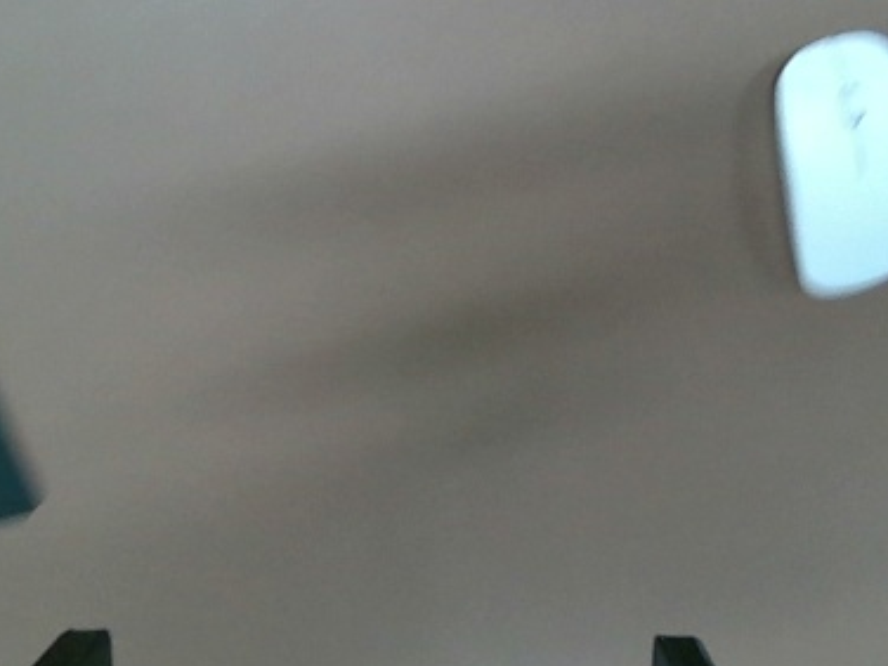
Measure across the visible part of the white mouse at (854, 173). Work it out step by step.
Actual size: about 11.2 cm
Edges: (837, 35), (869, 286)
Apparent size = sqrt((869 - 837)^2 + (286 - 35)^2) = 253 px
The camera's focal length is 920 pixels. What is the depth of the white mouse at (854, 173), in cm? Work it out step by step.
Distance from the camera = focal length * actual size / apparent size = 920 * 11.2 / 253 = 40.7 cm
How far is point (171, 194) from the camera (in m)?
0.391
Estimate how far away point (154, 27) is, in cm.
37.0
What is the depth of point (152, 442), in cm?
42.5
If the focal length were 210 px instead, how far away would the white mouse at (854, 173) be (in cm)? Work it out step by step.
Distance from the camera = focal length * actual size / apparent size = 210 * 11.2 / 253 = 9.3 cm
